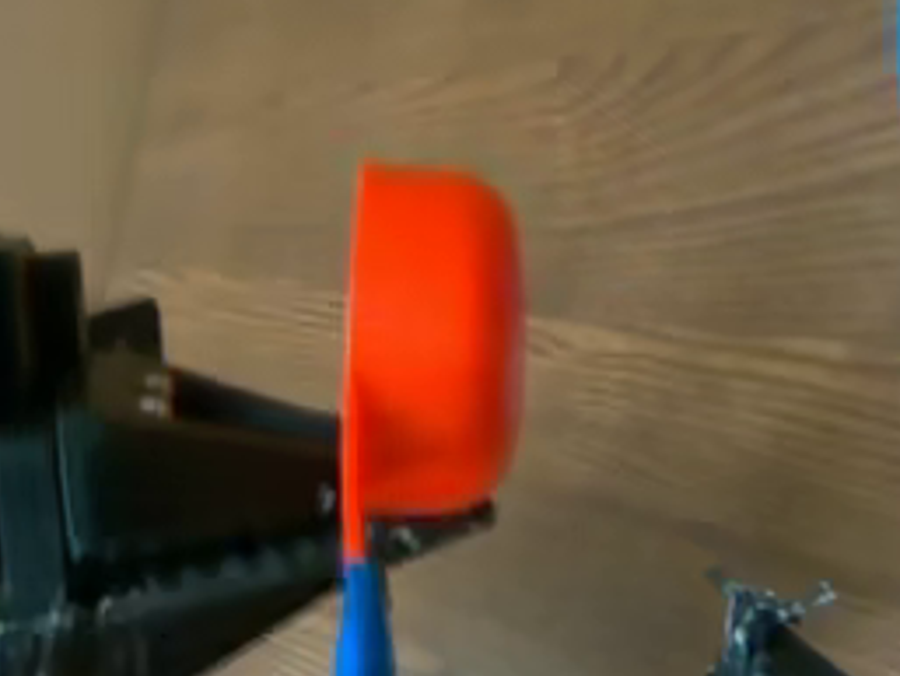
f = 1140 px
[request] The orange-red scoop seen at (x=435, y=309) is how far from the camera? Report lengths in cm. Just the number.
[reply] 18
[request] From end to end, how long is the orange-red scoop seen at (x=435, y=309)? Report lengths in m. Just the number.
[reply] 0.06
